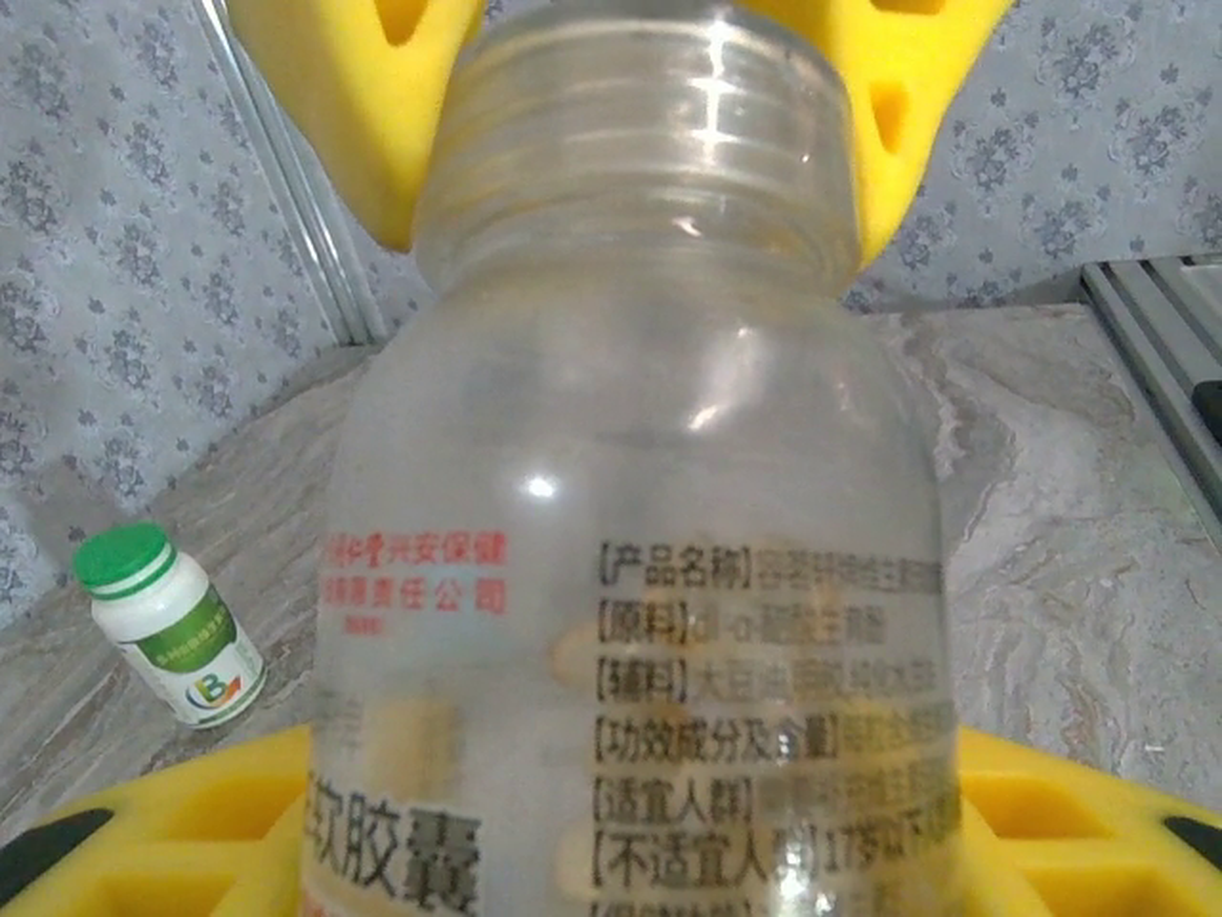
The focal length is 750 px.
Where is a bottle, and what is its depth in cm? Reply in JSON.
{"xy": [634, 677], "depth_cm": 4.5}
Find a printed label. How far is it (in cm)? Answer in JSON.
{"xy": [201, 663], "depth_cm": 37.0}
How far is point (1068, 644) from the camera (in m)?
0.337
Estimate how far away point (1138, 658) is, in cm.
32.5
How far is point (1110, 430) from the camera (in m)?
0.456
